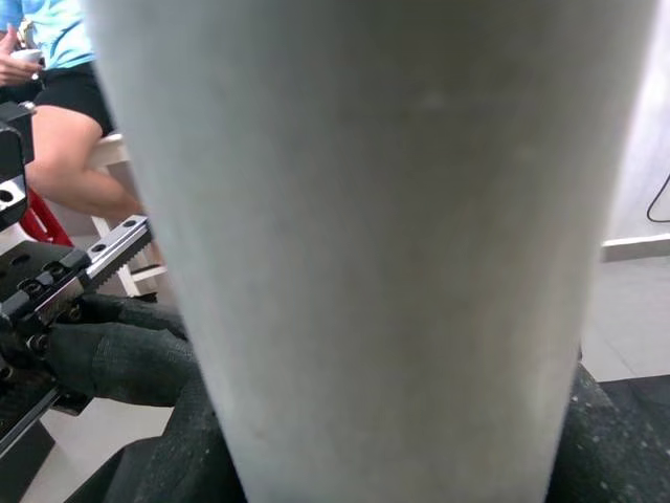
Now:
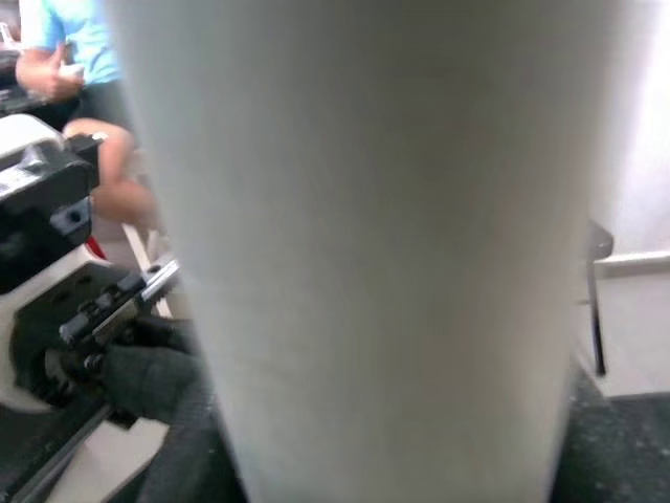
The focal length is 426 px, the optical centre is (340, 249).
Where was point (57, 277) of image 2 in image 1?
out of view
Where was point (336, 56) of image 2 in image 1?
out of view
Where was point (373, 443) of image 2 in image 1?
out of view
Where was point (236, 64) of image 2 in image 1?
out of view
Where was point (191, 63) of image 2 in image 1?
out of view
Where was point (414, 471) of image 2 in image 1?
out of view
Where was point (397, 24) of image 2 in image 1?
out of view
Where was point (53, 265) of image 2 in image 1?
out of view
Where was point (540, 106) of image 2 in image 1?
out of view
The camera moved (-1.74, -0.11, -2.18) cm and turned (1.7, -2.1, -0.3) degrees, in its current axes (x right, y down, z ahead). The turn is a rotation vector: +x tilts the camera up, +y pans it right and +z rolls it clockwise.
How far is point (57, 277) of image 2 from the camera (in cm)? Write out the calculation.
In image 1: out of view, so can't triangulate
Depth by eye ~ 16.4 cm
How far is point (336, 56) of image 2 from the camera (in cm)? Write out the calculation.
In image 1: out of view, so can't triangulate
Depth by eye ~ 4.3 cm
